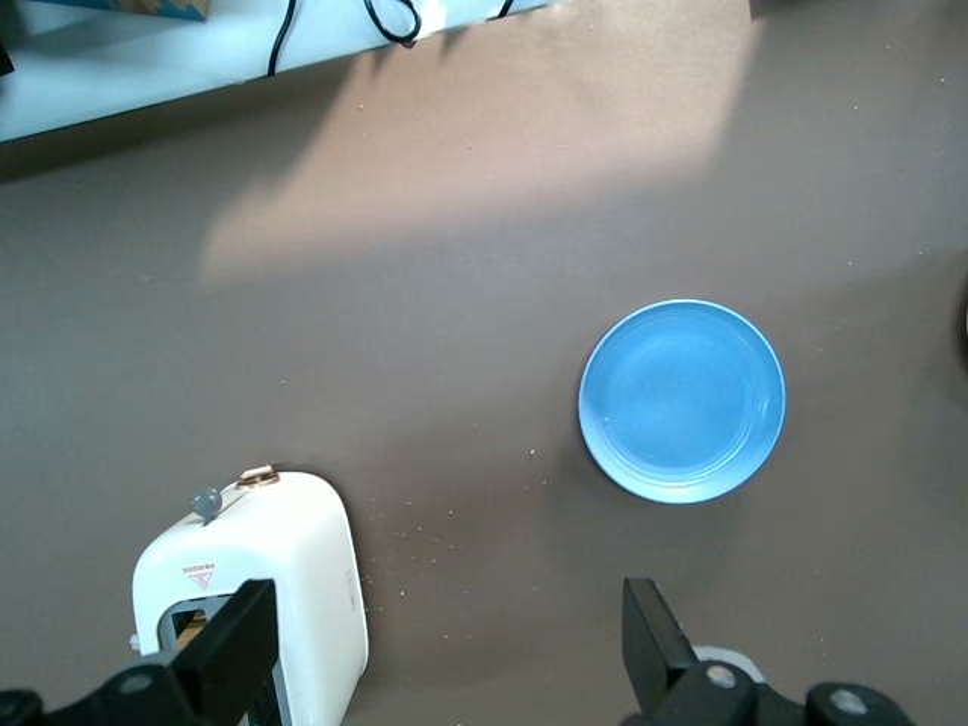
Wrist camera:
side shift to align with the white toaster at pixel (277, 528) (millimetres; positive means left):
153
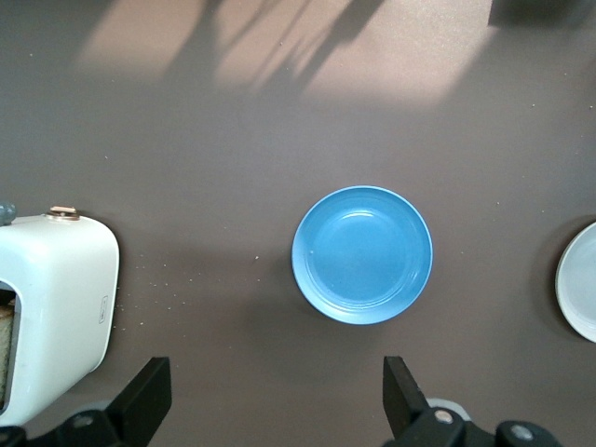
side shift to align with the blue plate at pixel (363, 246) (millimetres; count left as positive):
-100
